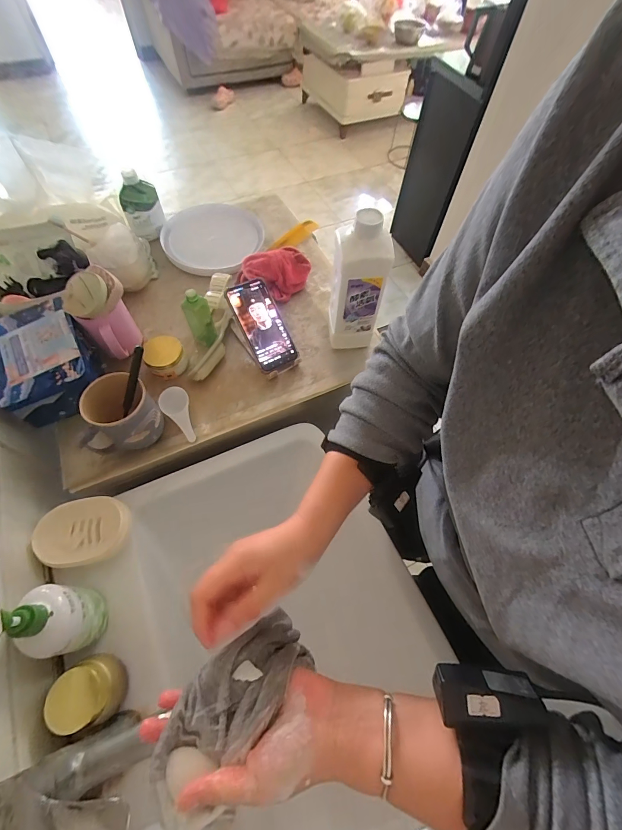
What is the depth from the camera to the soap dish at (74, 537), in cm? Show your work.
Edge pixels: (30, 545), (130, 521)
Actual span across the line of sight ≈ 14.8 cm
Apparent span = √((130 - 30)² + (545 - 521)²) = 103 px
Focal length ≈ 340 px
Depth = focal length · actual span / apparent span = 340 · 14.8 / 103 = 48.9 cm
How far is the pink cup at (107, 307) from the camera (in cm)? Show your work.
Edge pixels: (73, 275), (140, 346)
Actual span across the line of sight ≈ 16.3 cm
Apparent span = √((140 - 73)² + (346 - 275)²) = 98 px
Depth = focal length · actual span / apparent span = 340 · 16.3 / 98 = 56.6 cm
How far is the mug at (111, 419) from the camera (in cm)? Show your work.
Edge pixels: (79, 413), (162, 413)
Actual span across the line of sight ≈ 12.6 cm
Apparent span = 162 - 79 = 83 px
Depth = focal length · actual span / apparent span = 340 · 12.6 / 83 = 51.6 cm
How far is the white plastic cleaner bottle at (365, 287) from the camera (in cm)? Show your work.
Edge pixels: (368, 207), (356, 348)
Actual span across the line of sight ≈ 23.7 cm
Apparent span = √((368 - 356)² + (348 - 207)²) = 142 px
Depth = focal length · actual span / apparent span = 340 · 23.7 / 142 = 56.7 cm
